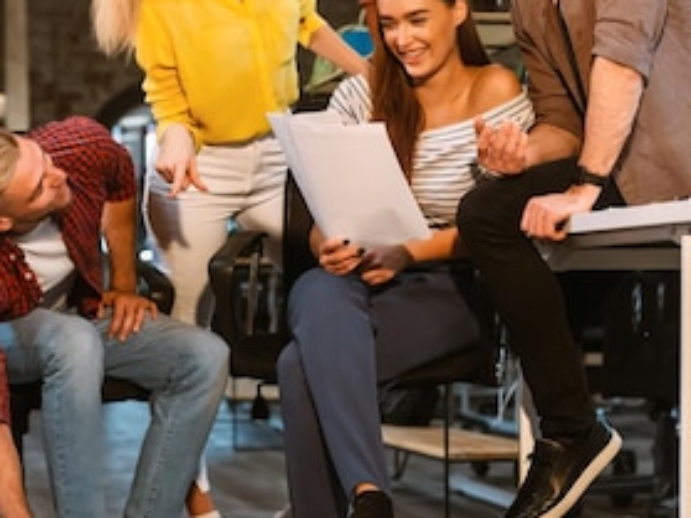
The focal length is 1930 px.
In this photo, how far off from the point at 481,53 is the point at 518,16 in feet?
0.45

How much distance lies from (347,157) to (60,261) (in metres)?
0.65

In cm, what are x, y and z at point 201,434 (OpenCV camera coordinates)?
(-25, 30, 334)

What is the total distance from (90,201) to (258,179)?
326mm

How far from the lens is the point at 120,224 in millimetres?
3463

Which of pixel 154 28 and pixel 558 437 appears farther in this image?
pixel 154 28

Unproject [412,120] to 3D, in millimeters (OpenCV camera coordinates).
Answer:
(116, -241, 3358)

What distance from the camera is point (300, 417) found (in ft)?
10.6

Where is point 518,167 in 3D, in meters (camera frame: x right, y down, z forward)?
(0.28, -0.15, 3.10)

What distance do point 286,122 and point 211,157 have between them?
55cm

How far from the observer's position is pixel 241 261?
11.4 ft

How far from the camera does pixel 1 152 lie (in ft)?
10.3

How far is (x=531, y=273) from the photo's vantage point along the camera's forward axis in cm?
302

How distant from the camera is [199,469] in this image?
138 inches

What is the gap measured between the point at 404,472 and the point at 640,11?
10.0 feet

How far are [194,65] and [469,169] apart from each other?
21.5 inches

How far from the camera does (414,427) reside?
17.7 feet

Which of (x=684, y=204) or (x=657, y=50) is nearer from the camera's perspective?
(x=684, y=204)

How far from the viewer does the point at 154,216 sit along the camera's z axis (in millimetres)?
3571

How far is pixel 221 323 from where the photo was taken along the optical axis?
3405 millimetres

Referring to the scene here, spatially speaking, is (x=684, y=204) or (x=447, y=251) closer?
(x=684, y=204)
